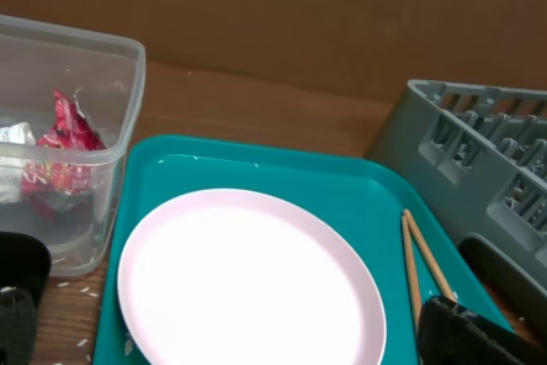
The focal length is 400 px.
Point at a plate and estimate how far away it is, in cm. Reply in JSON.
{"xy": [250, 299], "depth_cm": 28.4}
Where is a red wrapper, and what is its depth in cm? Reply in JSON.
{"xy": [53, 181], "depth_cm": 22.5}
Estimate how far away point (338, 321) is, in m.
0.283
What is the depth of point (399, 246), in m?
0.373
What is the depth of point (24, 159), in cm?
21.2
